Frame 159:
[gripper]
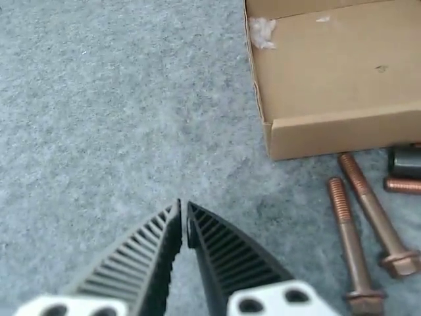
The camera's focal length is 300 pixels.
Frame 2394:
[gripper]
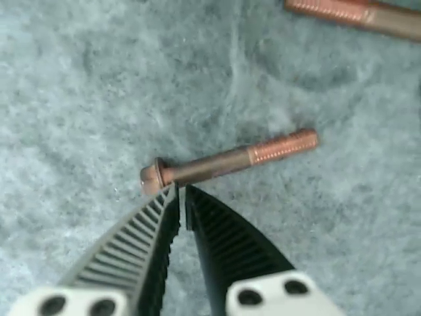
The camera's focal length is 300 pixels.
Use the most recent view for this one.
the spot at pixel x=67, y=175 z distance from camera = 0.14m
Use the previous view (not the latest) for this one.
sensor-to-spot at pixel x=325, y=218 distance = 0.17m
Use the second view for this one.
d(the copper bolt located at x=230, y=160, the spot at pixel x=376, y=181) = 0.07m
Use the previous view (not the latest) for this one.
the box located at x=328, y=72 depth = 0.21m
